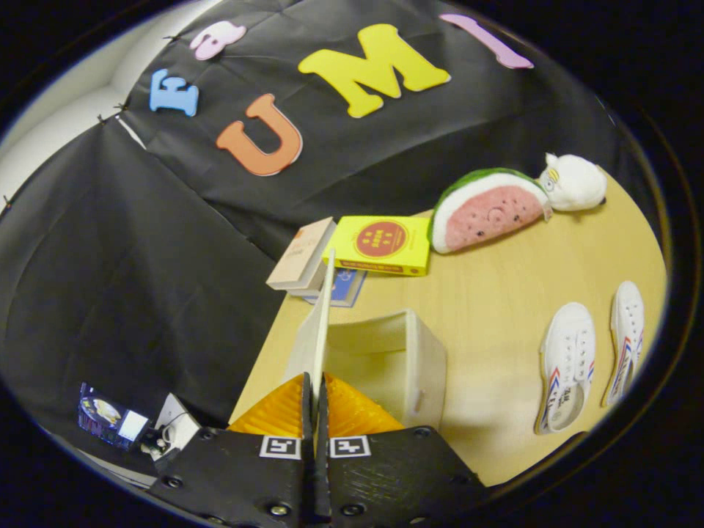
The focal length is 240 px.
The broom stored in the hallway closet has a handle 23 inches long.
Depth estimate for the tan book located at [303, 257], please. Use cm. 64.7
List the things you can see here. A gripper, a pale open box, books, a watermelon plush, a white plush toy, white shoes, a wooden table and colorful letters.
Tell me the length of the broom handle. 23 inches
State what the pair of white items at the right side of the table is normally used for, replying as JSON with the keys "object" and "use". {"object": "shoes", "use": "worn on the feet for walking"}
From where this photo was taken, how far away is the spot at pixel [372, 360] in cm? 41.1
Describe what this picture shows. A gripper with orange fingers reaches over a light wooden table holding a pale box, books, plush toys and white shoes, with colorful letters on black fabric behind it.
